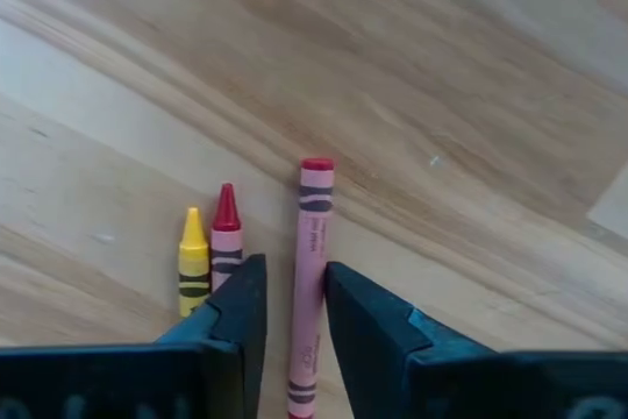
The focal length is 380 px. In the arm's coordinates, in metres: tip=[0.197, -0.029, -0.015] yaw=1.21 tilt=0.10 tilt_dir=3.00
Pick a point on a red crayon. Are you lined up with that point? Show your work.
Red crayon: at (225, 234)
Going straight down, the gripper lands at: (303, 275)
Offset right in the picture ≈ -0.022 m
Offset up in the picture ≈ 0.014 m
Picture right, in the arm's axes = (cos(yaw), sin(yaw)) = (cos(1.21), sin(1.21)) = (0.353, 0.936)
Picture up, in the arm's axes = (-sin(yaw), cos(yaw)) = (-0.936, 0.353)
Move = offset right · picture right + offset up · picture up = -0.022 · (0.353, 0.936) + 0.014 · (-0.936, 0.353) = (-0.021, -0.016) m
New position = tip + move = (0.197, -0.029) + (-0.021, -0.016) = (0.176, -0.045) m
Length of the move = √((-0.021)² + (-0.016)²) = 0.026 m
Lined up (within 0.02 m)? 0.026 ≥ 0.02, so no
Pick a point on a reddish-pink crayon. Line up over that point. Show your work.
Reddish-pink crayon: at (316, 221)
Going straight down, the gripper lands at: (303, 275)
Offset right in the picture ≈ 0.002 m
Offset up in the picture ≈ 0.017 m
Picture right, in the arm's axes = (cos(yaw), sin(yaw)) = (cos(1.21), sin(1.21)) = (0.353, 0.936)
Picture up, in the arm's axes = (-sin(yaw), cos(yaw)) = (-0.936, 0.353)
Move = offset right · picture right + offset up · picture up = 0.002 · (0.353, 0.936) + 0.017 · (-0.936, 0.353) = (-0.015, 0.008) m
New position = tip + move = (0.197, -0.029) + (-0.015, 0.008) = (0.182, -0.021) m
Length of the move = √((-0.015)² + 0.008²) = 0.017 m
Lined up to begin with (within 0.02 m)? 0.017 < 0.02, so yes
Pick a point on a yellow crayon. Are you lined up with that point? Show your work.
Yellow crayon: at (193, 262)
Going straight down, the gripper lands at: (303, 275)
Offset right in the picture ≈ -0.031 m
Offset up in the picture ≈ 0.006 m
Picture right, in the arm's axes = (cos(yaw), sin(yaw)) = (cos(1.21), sin(1.21)) = (0.353, 0.936)
Picture up, in the arm's axes = (-sin(yaw), cos(yaw)) = (-0.936, 0.353)
Move = offset right · picture right + offset up · picture up = -0.031 · (0.353, 0.936) + 0.006 · (-0.936, 0.353) = (-0.017, -0.027) m
New position = tip + move = (0.197, -0.029) + (-0.017, -0.027) = (0.180, -0.056) m
Length of the move = √((-0.017)² + (-0.027)²) = 0.032 m
Lined up (within 0.02 m)? 0.032 ≥ 0.02, so no
